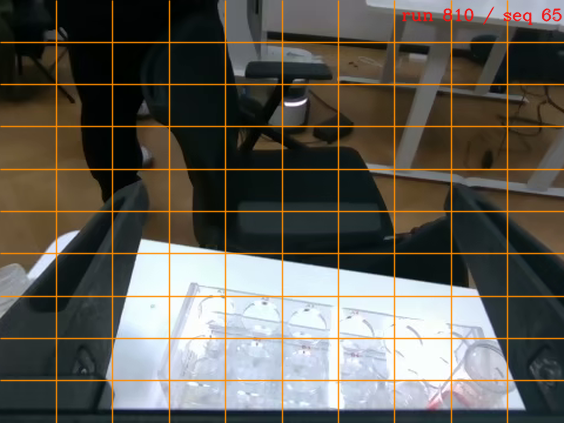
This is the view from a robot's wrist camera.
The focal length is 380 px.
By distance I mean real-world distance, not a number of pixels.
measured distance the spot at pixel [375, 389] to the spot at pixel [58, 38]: 3091 millimeters
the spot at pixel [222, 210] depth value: 623 millimeters
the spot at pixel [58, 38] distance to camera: 2552 millimeters
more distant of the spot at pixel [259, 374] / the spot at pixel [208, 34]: The spot at pixel [208, 34]
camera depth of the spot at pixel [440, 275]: 598 millimeters
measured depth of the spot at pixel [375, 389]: 301 millimeters
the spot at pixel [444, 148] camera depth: 1949 millimeters
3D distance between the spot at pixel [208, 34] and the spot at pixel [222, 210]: 404 millimeters
